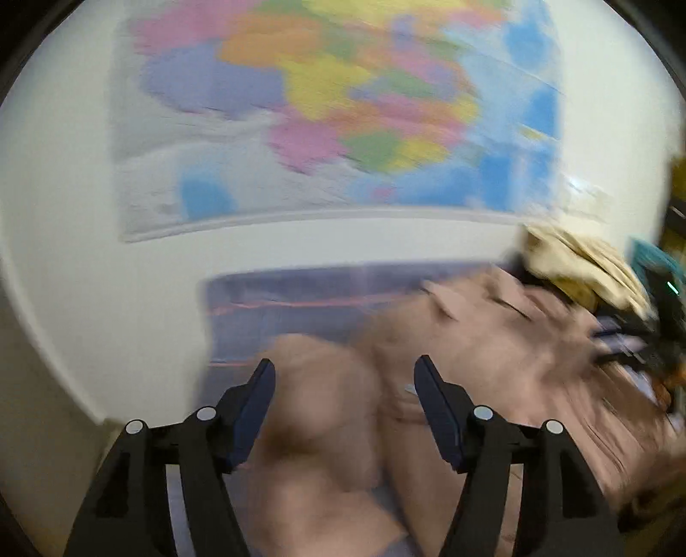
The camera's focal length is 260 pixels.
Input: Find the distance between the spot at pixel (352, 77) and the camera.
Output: ~30.2 cm.
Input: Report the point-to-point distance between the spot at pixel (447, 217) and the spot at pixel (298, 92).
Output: ~33.4 cm.
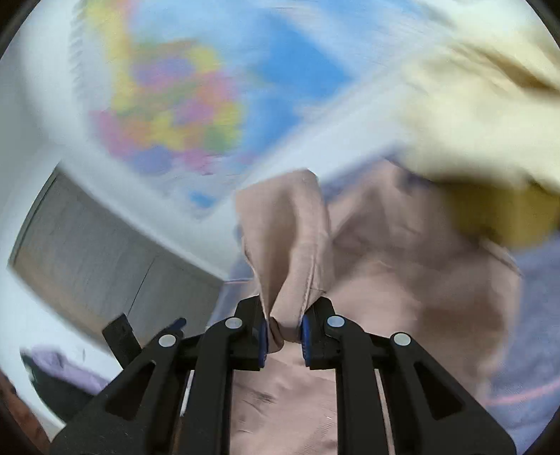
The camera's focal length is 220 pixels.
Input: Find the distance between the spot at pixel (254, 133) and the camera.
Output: ~36.1 cm.
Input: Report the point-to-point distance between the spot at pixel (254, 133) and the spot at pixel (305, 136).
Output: ~9.4 cm.
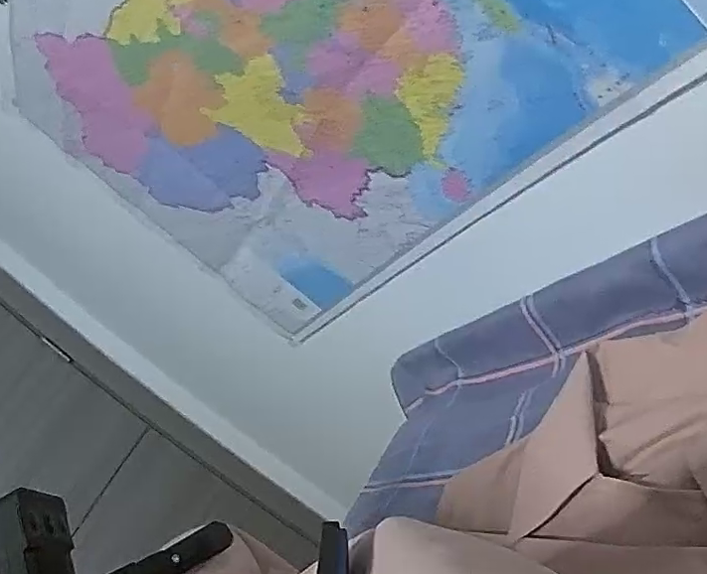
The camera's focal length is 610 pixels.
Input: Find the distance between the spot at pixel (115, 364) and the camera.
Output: ~155.3 cm.
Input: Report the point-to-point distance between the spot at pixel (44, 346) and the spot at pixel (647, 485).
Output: ~154.5 cm.
